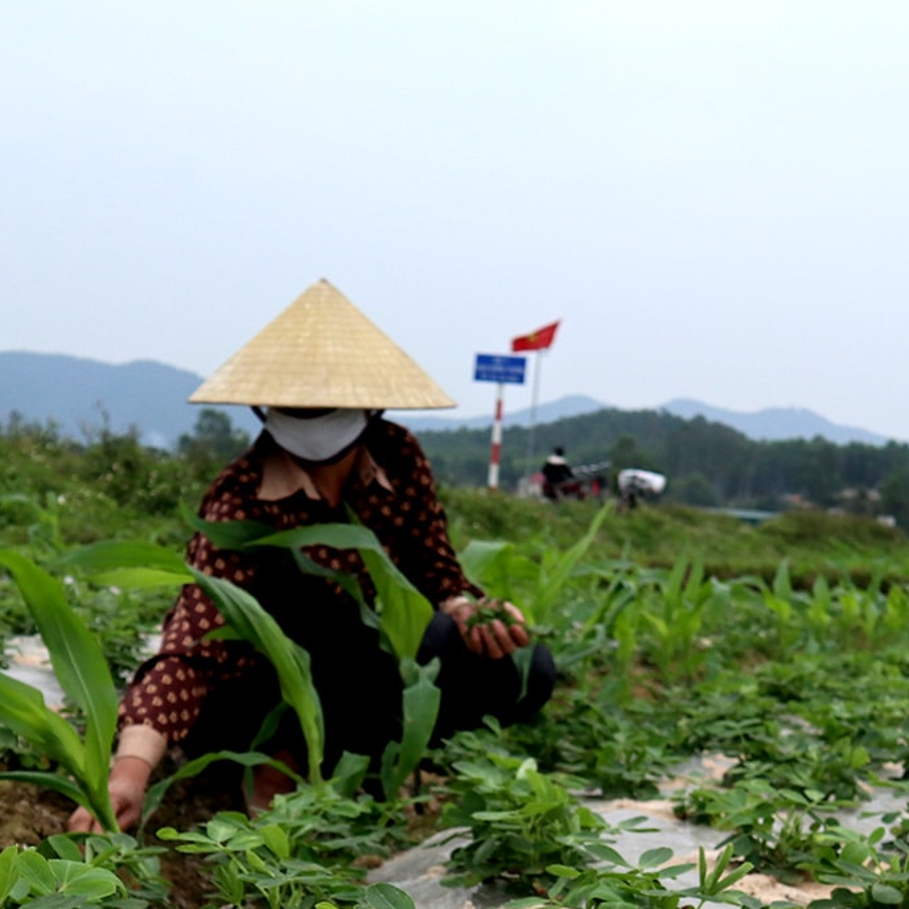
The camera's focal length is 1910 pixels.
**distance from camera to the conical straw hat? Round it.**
About 3.0 metres

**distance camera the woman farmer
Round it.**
About 3.3 metres

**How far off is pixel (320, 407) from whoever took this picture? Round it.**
About 3.1 metres

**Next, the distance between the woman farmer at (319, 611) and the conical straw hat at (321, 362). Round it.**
About 0.4 metres

